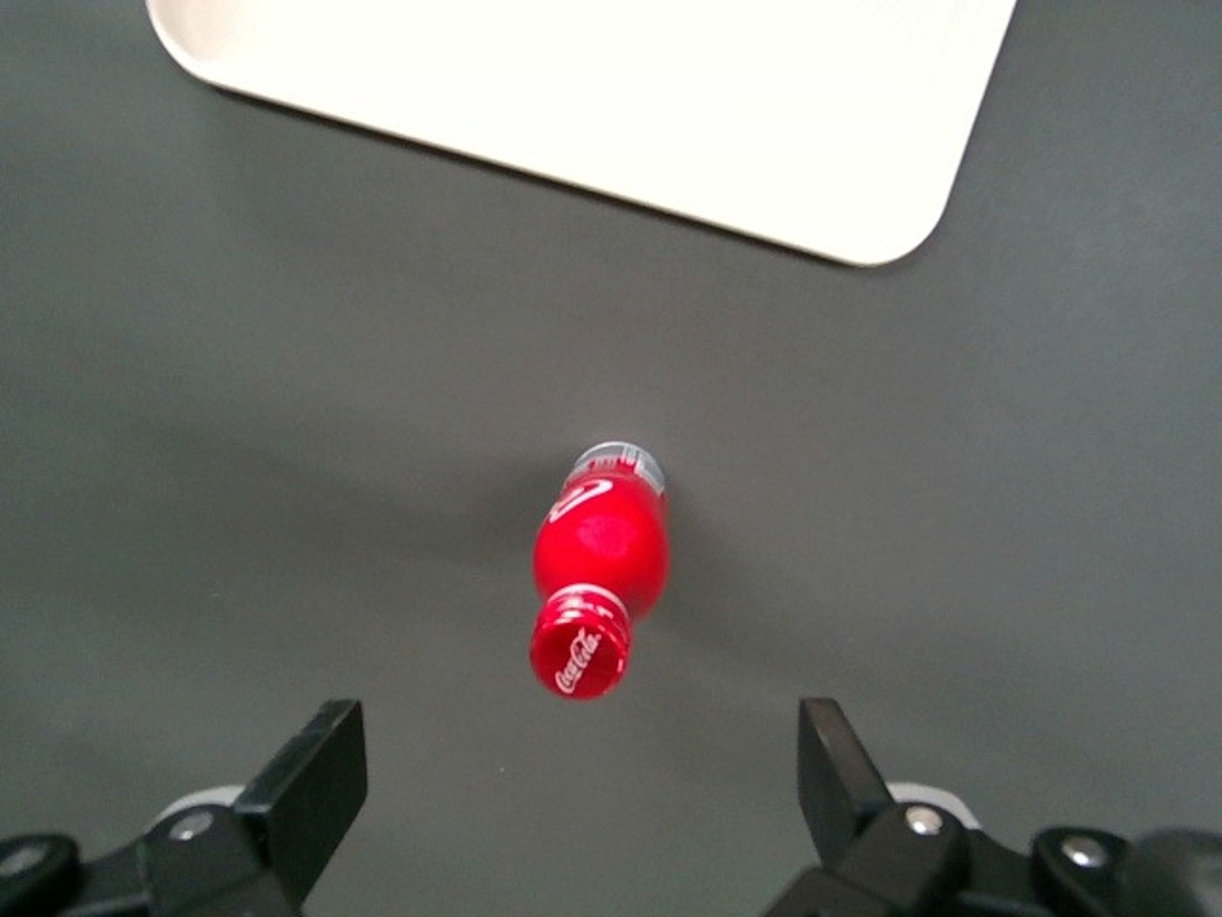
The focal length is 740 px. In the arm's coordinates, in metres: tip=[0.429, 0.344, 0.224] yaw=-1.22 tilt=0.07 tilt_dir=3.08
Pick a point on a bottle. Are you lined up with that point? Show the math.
Bottle: at (600, 545)
Spot straight below the gripper: (602, 547)
Gap right in the picture ~ -0.001 m
Gap up in the picture ~ 0.000 m
Picture right, in the arm's axes = (cos(yaw), sin(yaw)) = (cos(-1.22), sin(-1.22)) = (0.344, -0.939)
Picture up, in the arm's axes = (-sin(yaw), cos(yaw)) = (0.939, 0.344)
Move = gap right * picture right + gap up * picture up = -0.001 * (0.344, -0.939) + 0.000 * (0.939, 0.344) = (0.000, 0.001) m
Goal = tip + move = (0.429, 0.344) + (0.000, 0.001) = (0.429, 0.345) m
Length of the move = sqrt(0.000**2 + 0.001**2) = 0.001 m
Lined up (within 0.02 m)? 0.001 < 0.02, so yes
